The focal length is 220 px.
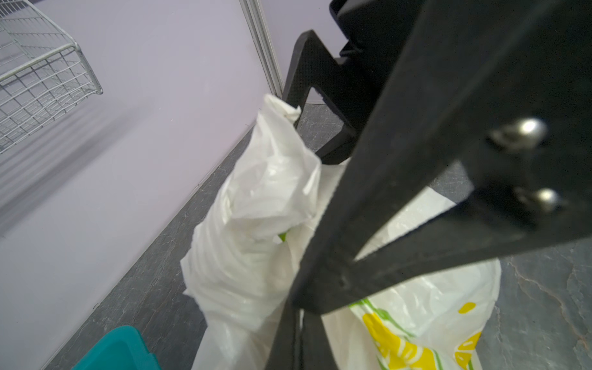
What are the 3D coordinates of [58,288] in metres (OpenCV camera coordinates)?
(-0.400, 0.163, 0.369)

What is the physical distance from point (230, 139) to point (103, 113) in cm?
28.2

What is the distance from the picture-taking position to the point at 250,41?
0.616 metres

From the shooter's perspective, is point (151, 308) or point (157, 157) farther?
point (157, 157)

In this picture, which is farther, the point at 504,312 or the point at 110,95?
the point at 110,95

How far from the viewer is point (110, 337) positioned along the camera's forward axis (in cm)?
23.8

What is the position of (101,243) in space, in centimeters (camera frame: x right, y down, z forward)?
(-36.3, 10.3, 40.8)

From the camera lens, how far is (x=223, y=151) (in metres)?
0.602

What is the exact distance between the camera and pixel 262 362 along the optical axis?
0.086 metres

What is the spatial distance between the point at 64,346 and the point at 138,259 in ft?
0.494

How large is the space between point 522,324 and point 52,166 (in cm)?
65.5

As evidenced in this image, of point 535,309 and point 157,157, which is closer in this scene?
point 535,309

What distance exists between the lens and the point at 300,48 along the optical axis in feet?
0.367

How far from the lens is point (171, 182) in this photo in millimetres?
497

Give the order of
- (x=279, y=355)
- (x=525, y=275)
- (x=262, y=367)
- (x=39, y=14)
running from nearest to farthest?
(x=279, y=355) → (x=262, y=367) → (x=39, y=14) → (x=525, y=275)

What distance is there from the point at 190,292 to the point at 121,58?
462mm

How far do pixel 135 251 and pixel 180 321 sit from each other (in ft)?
0.681

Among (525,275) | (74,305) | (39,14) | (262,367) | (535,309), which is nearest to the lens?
(262,367)

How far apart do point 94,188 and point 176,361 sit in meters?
0.305

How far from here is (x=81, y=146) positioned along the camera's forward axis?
363mm

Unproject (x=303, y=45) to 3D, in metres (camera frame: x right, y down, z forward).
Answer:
(0.004, -0.065, 0.109)

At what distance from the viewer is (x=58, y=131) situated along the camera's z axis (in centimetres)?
33.9

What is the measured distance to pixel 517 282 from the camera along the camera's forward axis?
258mm
